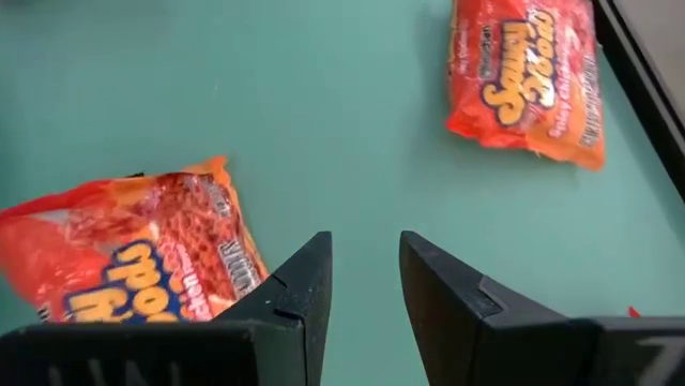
Input: In image pixels, stepping by dx = x of the red-orange packet near (140, 257) minus x of the red packet near (531, 74) moves you which way, right or left?
Output: left
Input: After the wrist spins the camera half a turn around its viewing axis, where would the red packet near (531, 74) be relative to the red-orange packet near (140, 257): right or left?
Output: left
